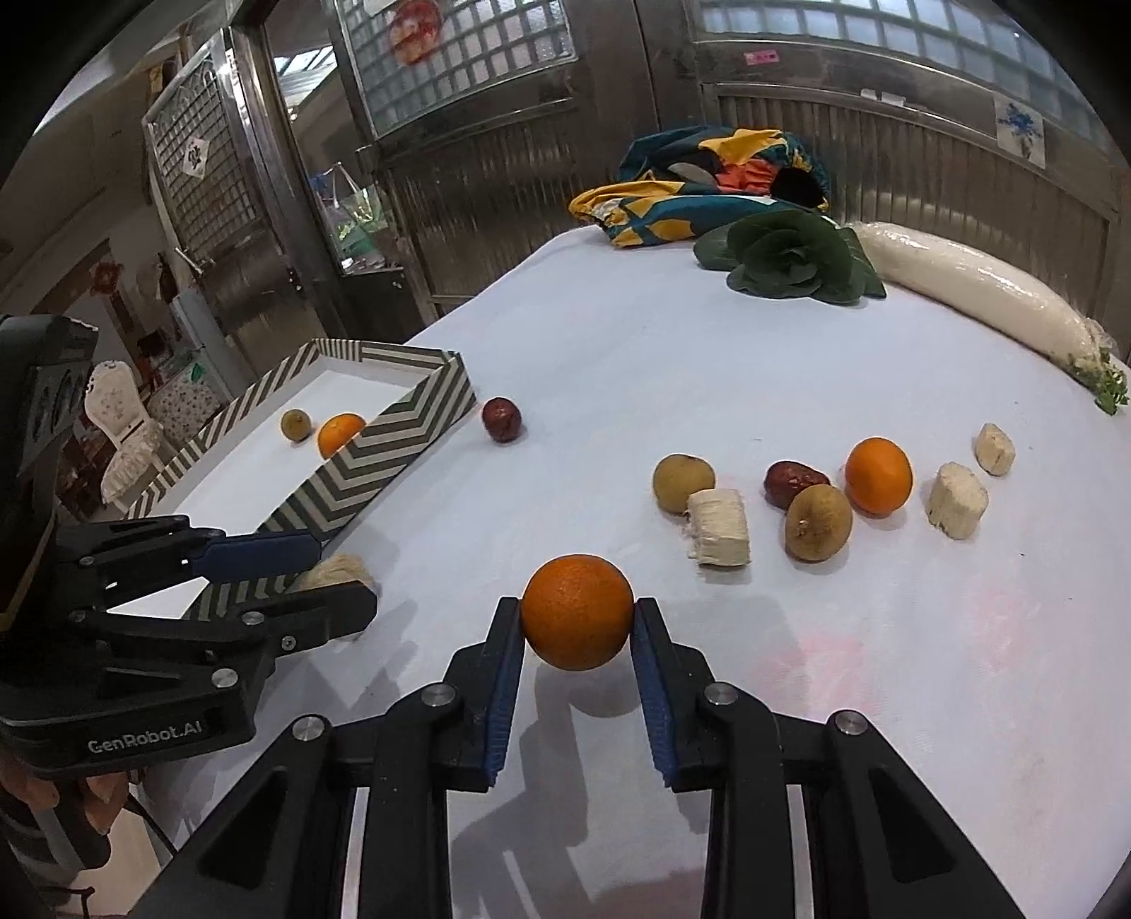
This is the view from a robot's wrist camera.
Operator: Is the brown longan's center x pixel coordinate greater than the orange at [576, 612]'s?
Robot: no
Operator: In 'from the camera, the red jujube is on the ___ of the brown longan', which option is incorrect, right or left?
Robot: left
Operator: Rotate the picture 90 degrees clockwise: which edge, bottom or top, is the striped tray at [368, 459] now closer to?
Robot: top
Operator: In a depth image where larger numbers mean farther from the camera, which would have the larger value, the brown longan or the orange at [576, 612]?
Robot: the brown longan
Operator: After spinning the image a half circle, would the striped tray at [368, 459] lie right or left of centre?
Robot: right
